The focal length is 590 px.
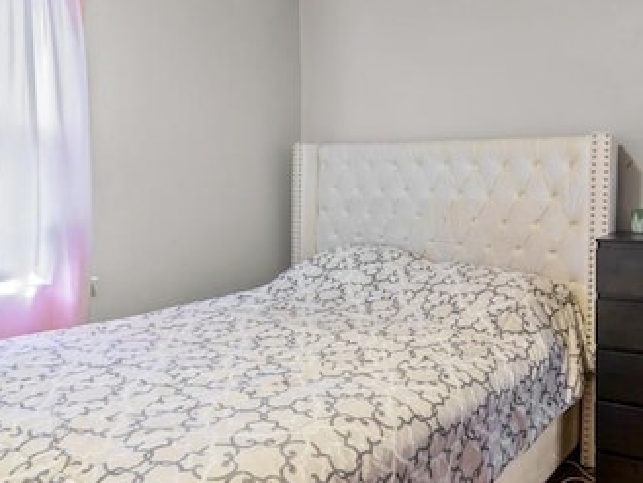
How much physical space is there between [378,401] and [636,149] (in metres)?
1.68

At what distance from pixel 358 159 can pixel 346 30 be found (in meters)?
0.79

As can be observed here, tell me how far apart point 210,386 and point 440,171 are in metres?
1.64

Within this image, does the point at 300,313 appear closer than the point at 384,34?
Yes

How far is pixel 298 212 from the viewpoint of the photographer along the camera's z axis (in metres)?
3.38

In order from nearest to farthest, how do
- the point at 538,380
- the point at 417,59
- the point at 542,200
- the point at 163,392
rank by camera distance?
the point at 163,392 → the point at 538,380 → the point at 542,200 → the point at 417,59

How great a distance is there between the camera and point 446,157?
277cm

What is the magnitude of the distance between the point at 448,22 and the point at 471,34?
0.16 m

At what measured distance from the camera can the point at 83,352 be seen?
6.46 feet

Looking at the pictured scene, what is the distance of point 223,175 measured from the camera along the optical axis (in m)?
3.20

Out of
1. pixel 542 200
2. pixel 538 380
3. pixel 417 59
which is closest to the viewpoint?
pixel 538 380

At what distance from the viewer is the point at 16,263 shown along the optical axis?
96.4 inches

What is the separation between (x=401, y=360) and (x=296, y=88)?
2.21m

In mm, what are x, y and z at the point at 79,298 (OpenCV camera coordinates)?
(-949, 222, 2609)

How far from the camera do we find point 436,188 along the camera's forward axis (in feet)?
9.21

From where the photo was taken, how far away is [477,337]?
78.7 inches

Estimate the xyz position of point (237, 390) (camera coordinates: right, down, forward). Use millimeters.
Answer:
(-195, 366, 1540)

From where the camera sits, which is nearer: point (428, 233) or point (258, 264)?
point (428, 233)

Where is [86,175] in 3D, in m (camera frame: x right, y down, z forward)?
(-0.93, -0.28, 2.60)

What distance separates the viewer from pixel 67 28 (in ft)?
8.27

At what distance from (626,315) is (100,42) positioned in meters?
2.42

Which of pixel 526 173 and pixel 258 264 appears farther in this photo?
pixel 258 264

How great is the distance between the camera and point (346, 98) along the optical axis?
3366mm
